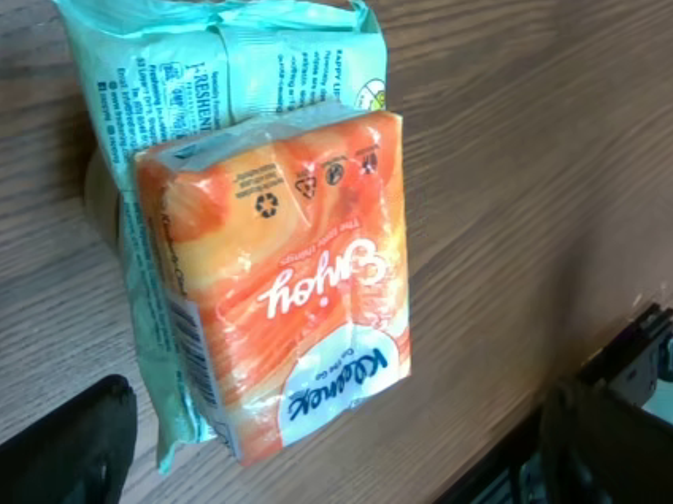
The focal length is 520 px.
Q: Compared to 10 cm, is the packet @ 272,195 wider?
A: No
